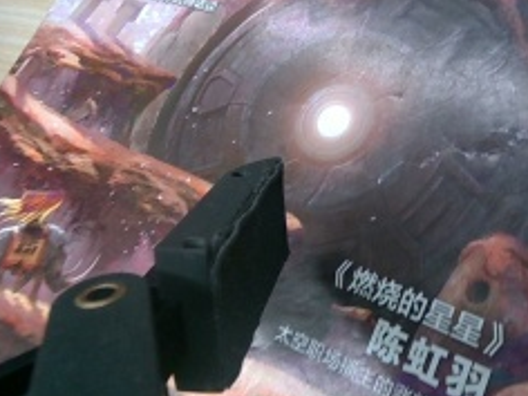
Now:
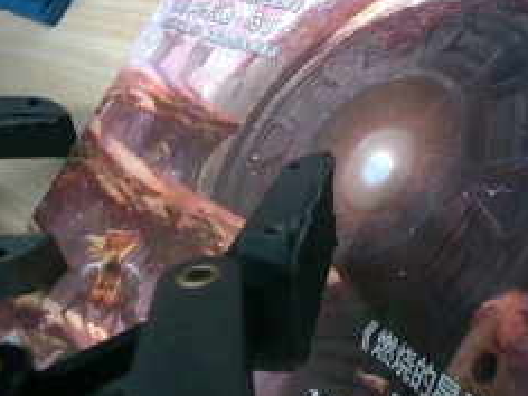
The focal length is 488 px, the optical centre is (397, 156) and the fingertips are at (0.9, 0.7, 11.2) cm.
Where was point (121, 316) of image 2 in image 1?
[46, 279]
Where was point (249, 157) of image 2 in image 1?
[188, 110]
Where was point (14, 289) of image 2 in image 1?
out of view
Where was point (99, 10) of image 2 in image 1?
out of view
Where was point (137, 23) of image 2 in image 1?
out of view
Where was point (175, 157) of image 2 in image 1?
[104, 113]
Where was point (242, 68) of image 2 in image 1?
[177, 22]
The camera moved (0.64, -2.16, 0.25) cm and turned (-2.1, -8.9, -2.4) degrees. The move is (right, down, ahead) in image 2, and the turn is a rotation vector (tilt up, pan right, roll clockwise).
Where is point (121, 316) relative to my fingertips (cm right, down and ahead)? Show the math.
Match in image 1: (46, 279)
Lens distortion: small
With the camera's turn undone = (46, 279) rotated by (2.1, 8.9, 2.4) degrees = (148, 238)
Disparity in y = 238 - 316 = -78 px
Pixels from centre = 238 - 156 = 82 px
Depth = (focal length * move down - pixels from centre * move ahead) / disparity = (488 * (-2.16) - 82 * 0.25) / (-78) = (-1054.08 - 20.5) / (-78) = -1074.58 / (-78) = 13.8 cm
Right of the camera = (x - centre x) * depth / focal length = (121 - 397) * 13.8 / 488 = -7.8 cm
Down from the camera = (y - centre y) * depth / focal length = (316 - 156) * 13.8 / 488 = 4.5 cm
Offset = (right, down, depth) - fingertips = (-7.8, 4.5, 13.8) - (0.9, 0.7, 11.2) = (-8.7, 3.8, 2.6) cm
Would the fingertips close on that exact spot? no
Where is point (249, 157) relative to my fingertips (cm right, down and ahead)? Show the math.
Match in image 1: (188, 110)
Lens distortion: small
With the camera's turn undone = (188, 110) rotated by (2.1, 8.9, 2.4) degrees = (274, 88)
Disparity in y = 88 - 157 = -69 px
Pixels from centre = 88 - 156 = -68 px
Depth = (focal length * move down - pixels from centre * move ahead) / disparity = (488 * (-2.16) - (-68) * 0.25) / (-69) = (-1054.08 - (-17)) / (-69) = -1037.08 / (-69) = 15.0 cm
Right of the camera = (x - centre x) * depth / focal length = (249 - 397) * 15.0 / 488 = -4.5 cm
Down from the camera = (y - centre y) * depth / focal length = (157 - 156) * 15.0 / 488 = 0.0 cm
Offset = (right, down, depth) - fingertips = (-4.5, 0.0, 15.0) - (0.9, 0.7, 11.2) = (-5.4, -0.7, 3.8) cm
Would the fingertips close on that exact spot? no
